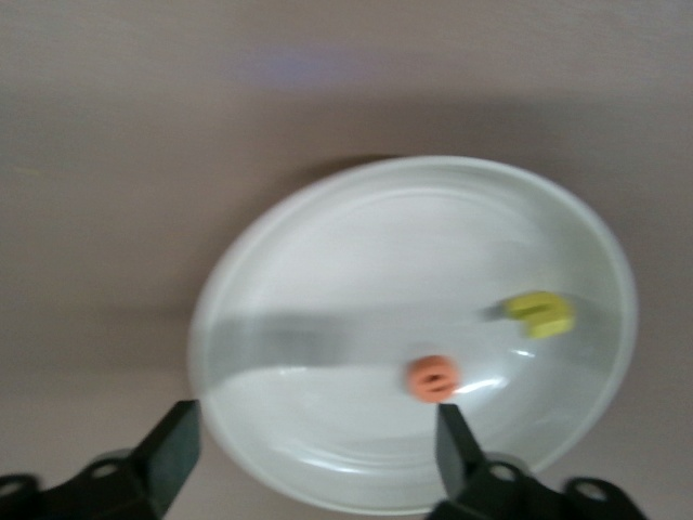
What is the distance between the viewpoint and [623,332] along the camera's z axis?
190 mm

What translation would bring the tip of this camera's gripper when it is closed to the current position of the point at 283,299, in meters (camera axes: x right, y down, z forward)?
(-0.019, -0.043, 0.023)

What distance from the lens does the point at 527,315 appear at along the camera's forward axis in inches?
7.61

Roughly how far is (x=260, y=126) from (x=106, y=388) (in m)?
0.156

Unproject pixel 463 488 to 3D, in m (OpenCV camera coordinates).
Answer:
(0.030, 0.058, 0.107)

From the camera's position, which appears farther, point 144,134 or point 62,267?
point 62,267

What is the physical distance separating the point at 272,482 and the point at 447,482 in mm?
119

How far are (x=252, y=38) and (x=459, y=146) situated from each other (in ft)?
0.298

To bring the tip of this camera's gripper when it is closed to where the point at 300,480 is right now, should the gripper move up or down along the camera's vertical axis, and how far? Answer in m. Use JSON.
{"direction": "down", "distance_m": 0.059}

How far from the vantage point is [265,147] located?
16.9 centimetres

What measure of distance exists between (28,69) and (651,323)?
0.302m

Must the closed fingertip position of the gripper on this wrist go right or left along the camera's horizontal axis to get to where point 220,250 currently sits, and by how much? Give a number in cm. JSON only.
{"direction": "left", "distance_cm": 4.6}

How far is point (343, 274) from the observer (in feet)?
0.615

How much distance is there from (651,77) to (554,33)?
0.151 ft

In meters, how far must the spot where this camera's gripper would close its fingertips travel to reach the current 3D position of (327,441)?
0.075

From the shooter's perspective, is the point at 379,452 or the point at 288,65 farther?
the point at 379,452

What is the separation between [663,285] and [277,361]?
196 mm

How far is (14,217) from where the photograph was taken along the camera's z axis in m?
0.174

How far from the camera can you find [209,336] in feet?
0.586

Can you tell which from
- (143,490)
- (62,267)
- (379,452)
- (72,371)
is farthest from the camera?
(379,452)

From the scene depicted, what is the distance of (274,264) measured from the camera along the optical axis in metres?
0.176

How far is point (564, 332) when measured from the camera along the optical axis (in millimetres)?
205

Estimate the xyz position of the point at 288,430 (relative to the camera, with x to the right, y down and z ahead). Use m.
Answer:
(-0.032, 0.089, 0.220)

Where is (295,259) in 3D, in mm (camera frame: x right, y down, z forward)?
(-23, -1, 179)

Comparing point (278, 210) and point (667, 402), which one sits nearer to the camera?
point (278, 210)

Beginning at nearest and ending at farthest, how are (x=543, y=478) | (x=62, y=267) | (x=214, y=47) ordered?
(x=214, y=47), (x=62, y=267), (x=543, y=478)

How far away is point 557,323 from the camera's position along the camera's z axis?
0.610 feet
